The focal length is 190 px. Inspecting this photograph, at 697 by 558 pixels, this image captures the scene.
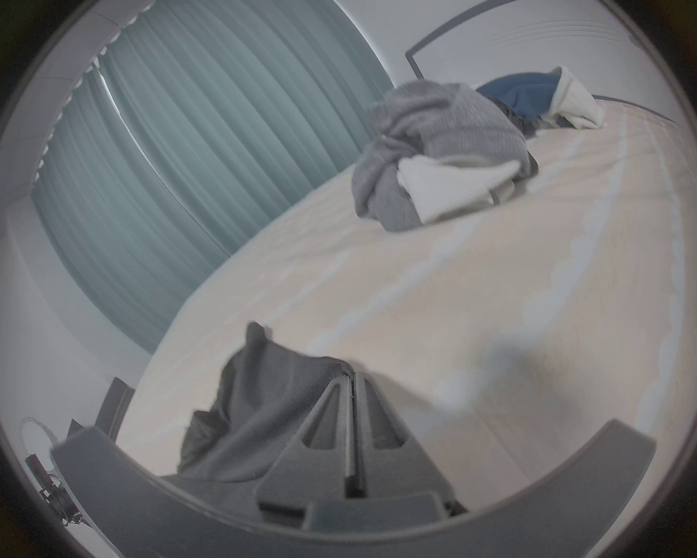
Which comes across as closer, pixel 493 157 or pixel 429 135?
pixel 493 157

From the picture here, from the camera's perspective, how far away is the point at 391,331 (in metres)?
0.107

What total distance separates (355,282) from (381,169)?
0.150 m

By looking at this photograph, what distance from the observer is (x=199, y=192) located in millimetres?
993

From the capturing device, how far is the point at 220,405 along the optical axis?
119 mm

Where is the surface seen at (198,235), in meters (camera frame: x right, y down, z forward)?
(-1.077, -0.309, 1.118)

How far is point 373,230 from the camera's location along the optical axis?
20.8cm

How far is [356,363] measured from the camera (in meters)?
0.105

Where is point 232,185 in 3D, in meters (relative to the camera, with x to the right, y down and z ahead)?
(-0.764, -0.620, 1.047)

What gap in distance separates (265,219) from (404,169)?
1263 mm

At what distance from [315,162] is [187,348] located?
124.9 cm

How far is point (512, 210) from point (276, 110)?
1404 mm

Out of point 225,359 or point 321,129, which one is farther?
point 321,129

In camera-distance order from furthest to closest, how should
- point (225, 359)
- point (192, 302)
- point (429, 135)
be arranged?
point (192, 302), point (225, 359), point (429, 135)

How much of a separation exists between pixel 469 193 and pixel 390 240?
0.265 feet

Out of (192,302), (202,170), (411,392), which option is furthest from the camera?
(202,170)

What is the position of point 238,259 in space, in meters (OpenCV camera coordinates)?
(-0.439, -0.078, 0.693)

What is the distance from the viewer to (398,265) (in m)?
0.144

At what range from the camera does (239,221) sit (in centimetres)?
117.6

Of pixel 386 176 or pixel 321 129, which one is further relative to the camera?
pixel 321 129

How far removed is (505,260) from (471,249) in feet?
0.080

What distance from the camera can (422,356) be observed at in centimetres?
8.7

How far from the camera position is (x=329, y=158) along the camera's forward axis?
114.8 cm
